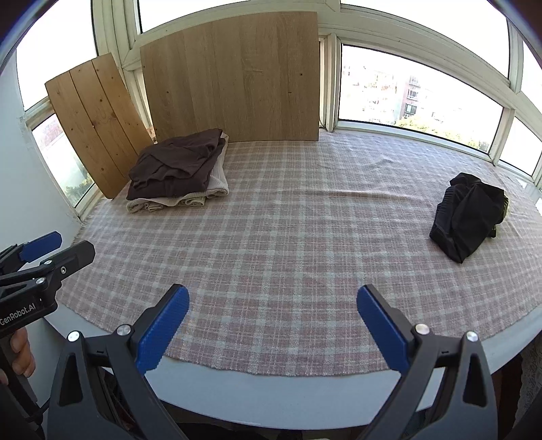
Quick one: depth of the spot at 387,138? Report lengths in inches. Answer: approximately 23.6 inches
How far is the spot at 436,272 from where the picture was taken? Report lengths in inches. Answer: approximately 10.8 inches
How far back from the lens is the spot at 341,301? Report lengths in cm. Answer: approximately 26.3 centimeters
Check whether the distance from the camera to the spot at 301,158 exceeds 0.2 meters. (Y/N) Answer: Y
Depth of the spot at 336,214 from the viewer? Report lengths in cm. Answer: approximately 36.8 centimeters
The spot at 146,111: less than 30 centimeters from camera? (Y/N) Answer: N
